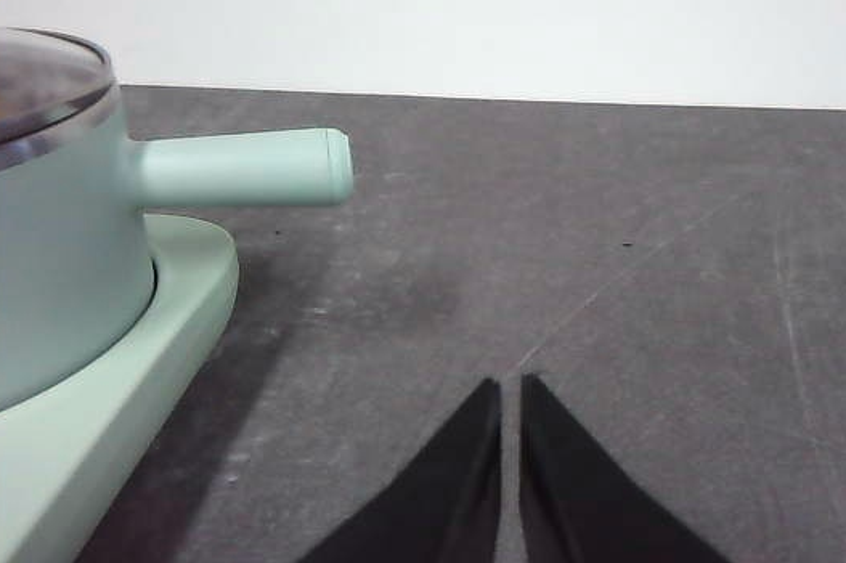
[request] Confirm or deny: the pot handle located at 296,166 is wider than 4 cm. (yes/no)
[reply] no
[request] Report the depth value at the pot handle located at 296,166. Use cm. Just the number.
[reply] 28.0
